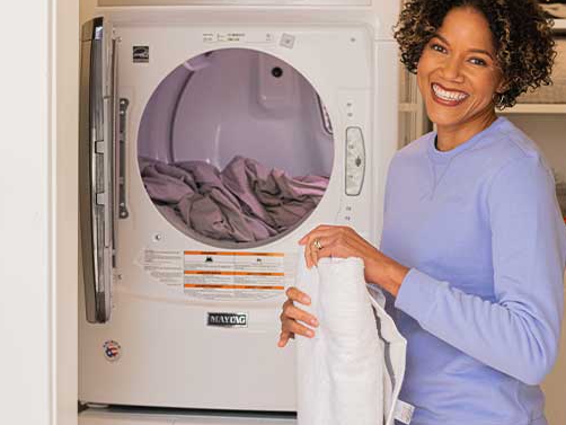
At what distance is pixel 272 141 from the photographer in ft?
8.34

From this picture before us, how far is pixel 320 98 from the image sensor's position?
240cm

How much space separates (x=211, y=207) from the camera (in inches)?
98.8

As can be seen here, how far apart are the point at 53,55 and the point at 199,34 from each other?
71 cm

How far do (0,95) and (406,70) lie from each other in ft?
3.24

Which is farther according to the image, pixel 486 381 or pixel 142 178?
pixel 142 178

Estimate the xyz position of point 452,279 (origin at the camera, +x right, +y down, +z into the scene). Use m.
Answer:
(0.26, 0.10, 1.76)

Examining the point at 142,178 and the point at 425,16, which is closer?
the point at 425,16

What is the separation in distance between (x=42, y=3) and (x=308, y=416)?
0.75 metres

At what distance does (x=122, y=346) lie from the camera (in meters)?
2.47

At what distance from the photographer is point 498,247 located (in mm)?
1664

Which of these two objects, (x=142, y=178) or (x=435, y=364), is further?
(x=142, y=178)

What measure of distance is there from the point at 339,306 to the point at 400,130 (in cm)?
76

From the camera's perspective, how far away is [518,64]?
180 centimetres

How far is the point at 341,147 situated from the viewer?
2.36m

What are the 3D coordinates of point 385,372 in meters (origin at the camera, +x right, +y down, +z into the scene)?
(0.16, 0.25, 1.76)

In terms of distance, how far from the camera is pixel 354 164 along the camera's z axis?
235cm

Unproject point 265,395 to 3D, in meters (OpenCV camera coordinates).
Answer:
(-0.04, 0.38, 2.42)

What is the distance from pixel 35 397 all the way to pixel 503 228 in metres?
0.75

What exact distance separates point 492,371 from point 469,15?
22.0 inches

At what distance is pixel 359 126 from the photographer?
235cm
